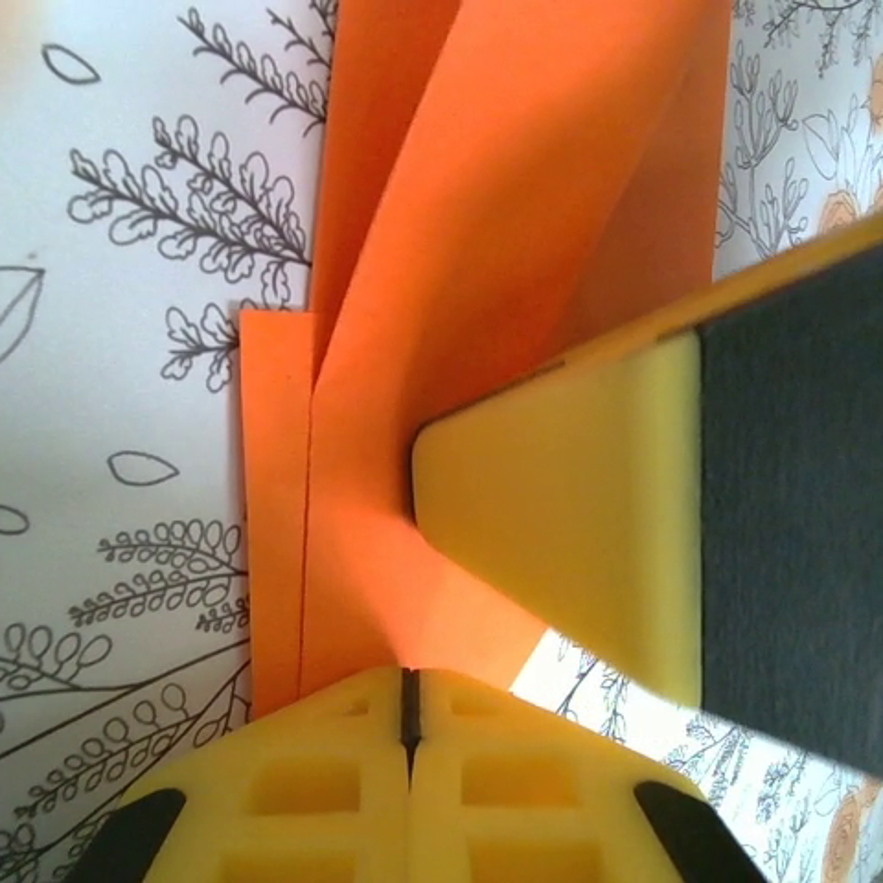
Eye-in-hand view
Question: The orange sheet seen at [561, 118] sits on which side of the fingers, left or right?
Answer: Right

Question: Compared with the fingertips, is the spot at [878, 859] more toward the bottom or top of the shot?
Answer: Bottom

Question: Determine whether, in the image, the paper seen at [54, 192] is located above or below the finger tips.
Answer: Above

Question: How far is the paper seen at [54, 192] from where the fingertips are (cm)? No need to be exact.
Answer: Roughly 7 cm

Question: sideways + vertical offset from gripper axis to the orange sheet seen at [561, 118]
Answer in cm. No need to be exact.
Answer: 2 cm to the right and 7 cm up

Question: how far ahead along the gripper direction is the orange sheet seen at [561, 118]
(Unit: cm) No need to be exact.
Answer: Roughly 4 cm

